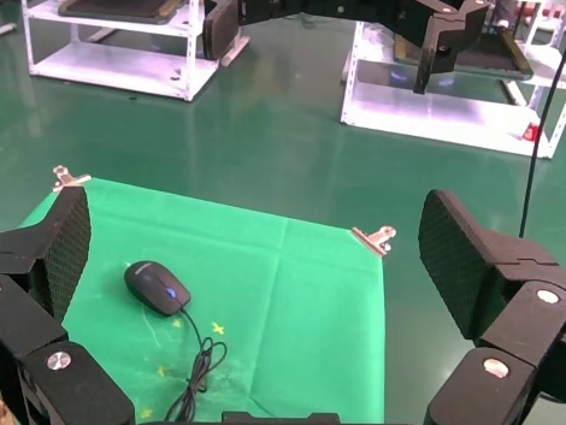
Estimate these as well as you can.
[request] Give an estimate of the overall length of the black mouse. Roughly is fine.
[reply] 10 cm
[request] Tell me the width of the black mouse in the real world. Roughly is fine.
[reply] 5 cm
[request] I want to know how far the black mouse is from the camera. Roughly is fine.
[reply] 73 cm
